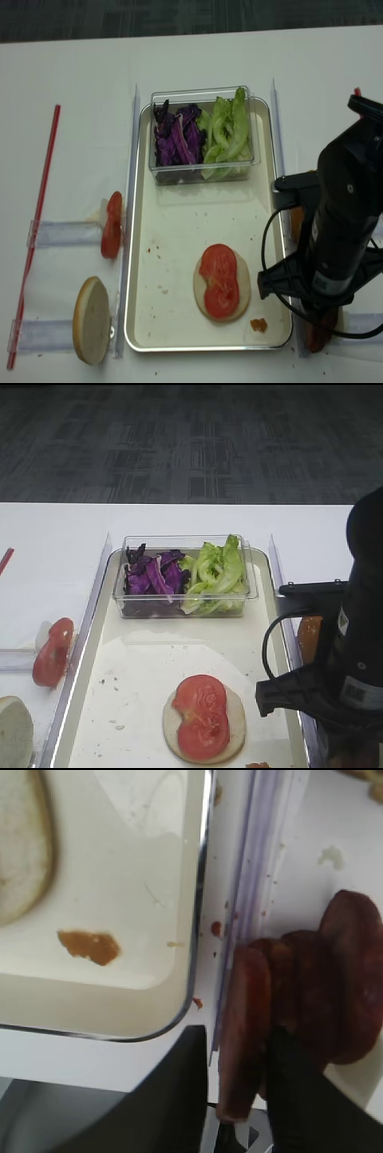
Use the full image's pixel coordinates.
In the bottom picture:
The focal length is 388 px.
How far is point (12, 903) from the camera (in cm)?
14.9
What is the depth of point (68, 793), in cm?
14.1
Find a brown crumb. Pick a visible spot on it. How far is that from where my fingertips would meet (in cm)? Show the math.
Where the fingertips would meet: pixel (237, 1057), depth: about 11.9 cm
Brown crumb: pixel (88, 946), depth: about 17.0 cm
Forward = object depth - fingertip depth = 17.0 - 11.9 = 5.1 cm
Right of the fingertips: about -6.5 cm
Down from the fingertips: about -3.4 cm
Straight-line distance = sqrt(forward^2 + right^2 + down^2) = sqrt(5.1^2 + (-6.5)^2 + (-3.4)^2) = 8.9 cm
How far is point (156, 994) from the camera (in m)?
0.177
